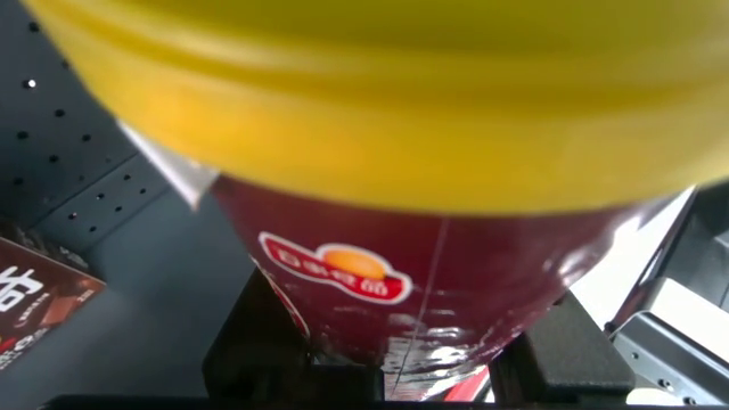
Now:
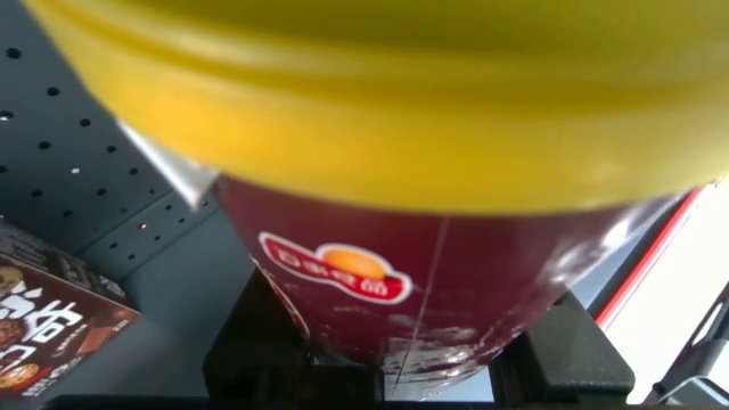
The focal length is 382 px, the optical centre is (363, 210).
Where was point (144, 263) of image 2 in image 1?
[106, 235]
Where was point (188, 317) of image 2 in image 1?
[155, 284]
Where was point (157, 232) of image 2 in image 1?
[118, 203]
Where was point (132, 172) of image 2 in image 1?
[85, 139]
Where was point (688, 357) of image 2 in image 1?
[635, 295]
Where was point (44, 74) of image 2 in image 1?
out of view
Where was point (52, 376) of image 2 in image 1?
[17, 348]
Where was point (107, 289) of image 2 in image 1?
[68, 259]
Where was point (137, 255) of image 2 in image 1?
[98, 227]
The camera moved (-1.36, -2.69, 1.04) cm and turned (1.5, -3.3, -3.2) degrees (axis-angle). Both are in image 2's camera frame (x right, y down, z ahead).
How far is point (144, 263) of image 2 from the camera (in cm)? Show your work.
Match in image 1: (106, 235)
Lens distortion: small
Without the rotation = (106, 235) rotated by (-1.5, 3.3, 3.2) degrees = (135, 231)
Shift in y = 231 - 263 = -32 px
Pixels from centre = 231 - 210 = 21 px
Depth = (focal length × move down - pixels from centre × move ahead) / shift = (382 × (-2.69) - 21 × 1.04) / (-32) = (-1027.58 - 21.84) / (-32) = -1049.42 / (-32) = 32.8 cm
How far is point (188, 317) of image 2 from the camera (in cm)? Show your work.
Match in image 1: (155, 284)
Lens distortion: small
Without the rotation = (155, 284) rotated by (-1.5, 3.3, 3.2) degrees = (178, 281)
Shift in y = 281 - 317 = -36 px
Pixels from centre = 281 - 210 = 71 px
Depth = (focal length × move down - pixels from centre × move ahead) / shift = (382 × (-2.69) - 71 × 1.04) / (-36) = (-1027.58 - 73.84) / (-36) = -1101.42 / (-36) = 30.6 cm
